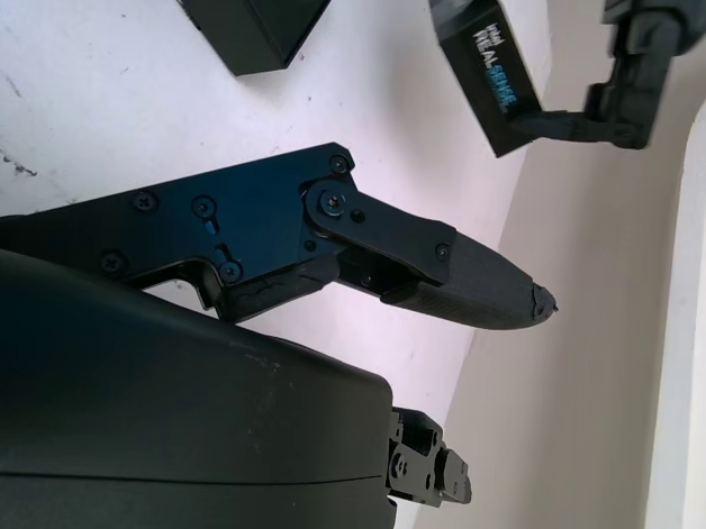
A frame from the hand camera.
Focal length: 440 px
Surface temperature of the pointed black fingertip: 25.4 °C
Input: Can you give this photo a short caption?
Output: A black robotic gripper reaches across a pale surface, with a RealSense-branded object nearby.
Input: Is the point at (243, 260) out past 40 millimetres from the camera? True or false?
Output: True
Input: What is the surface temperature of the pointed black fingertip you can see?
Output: 25.4 °C
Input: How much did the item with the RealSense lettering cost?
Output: I can't tell that from the photo.
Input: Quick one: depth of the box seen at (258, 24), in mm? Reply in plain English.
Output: The image puts the box seen at (258, 24) at a depth of 204 millimetres.
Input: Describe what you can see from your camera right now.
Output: Dark mechanical gripper parts with visible screws extend in from the left against a pale, slightly marked surface. At the top are a dark angular object and a black item with RealSense lettering, next to a blurry black bracket. A plain beige area and a white strip run down the right side.
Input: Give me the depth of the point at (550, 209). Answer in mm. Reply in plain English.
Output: From the lens, the point at (550, 209) is about 905 millimetres away.
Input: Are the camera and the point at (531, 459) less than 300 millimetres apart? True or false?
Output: False
